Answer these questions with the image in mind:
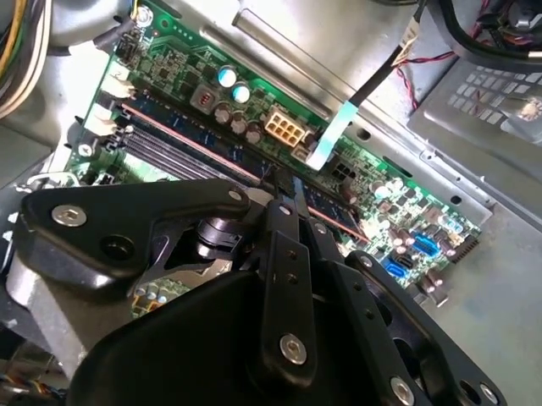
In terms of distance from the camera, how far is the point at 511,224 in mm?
216

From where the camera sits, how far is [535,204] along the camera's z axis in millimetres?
111

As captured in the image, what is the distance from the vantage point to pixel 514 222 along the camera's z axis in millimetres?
215

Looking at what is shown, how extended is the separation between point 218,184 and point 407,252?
0.163m

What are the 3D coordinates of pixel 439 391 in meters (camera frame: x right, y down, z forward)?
(0.041, 0.045, 0.079)

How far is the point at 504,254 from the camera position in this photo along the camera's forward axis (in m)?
0.210

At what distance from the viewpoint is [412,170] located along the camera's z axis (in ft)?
0.686

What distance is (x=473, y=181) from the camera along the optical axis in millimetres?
145

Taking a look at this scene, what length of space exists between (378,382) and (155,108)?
13.4 cm

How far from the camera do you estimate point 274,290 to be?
75 millimetres

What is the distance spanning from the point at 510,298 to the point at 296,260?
174mm

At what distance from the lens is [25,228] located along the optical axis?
0.207 ft

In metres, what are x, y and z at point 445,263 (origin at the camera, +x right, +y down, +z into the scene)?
(0.125, 0.043, 0.236)

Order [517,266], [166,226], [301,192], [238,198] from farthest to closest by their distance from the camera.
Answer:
[517,266]
[301,192]
[238,198]
[166,226]

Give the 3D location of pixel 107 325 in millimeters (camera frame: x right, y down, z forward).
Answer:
(-31, 23, 63)

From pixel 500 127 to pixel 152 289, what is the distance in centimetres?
21.1

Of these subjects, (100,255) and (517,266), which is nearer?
(100,255)

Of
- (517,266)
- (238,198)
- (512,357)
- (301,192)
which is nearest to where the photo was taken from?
(238,198)

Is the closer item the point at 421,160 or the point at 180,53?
the point at 180,53

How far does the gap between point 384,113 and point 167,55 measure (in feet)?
0.398

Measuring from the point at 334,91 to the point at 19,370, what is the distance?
256 millimetres

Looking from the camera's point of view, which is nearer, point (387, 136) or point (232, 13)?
point (232, 13)

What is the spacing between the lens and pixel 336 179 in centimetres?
19.1
